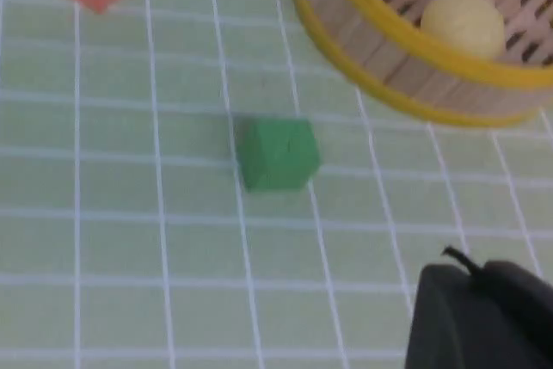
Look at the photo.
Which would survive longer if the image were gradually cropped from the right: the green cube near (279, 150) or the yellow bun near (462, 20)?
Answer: The green cube.
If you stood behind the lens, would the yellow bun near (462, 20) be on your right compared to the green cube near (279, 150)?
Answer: Yes.
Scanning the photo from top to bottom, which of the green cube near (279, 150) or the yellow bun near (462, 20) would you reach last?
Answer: The green cube.
